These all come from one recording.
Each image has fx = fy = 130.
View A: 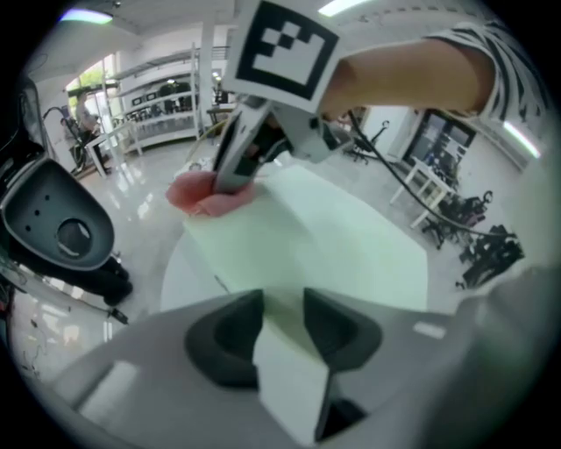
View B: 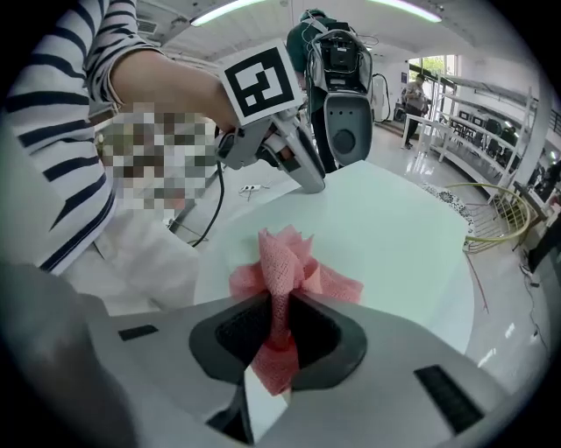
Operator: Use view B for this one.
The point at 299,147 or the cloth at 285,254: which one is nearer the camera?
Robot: cloth at 285,254
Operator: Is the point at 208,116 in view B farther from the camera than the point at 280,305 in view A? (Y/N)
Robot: Y
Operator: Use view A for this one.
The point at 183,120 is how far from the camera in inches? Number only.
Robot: 78.3
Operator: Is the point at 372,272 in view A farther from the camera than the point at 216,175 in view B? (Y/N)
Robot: N
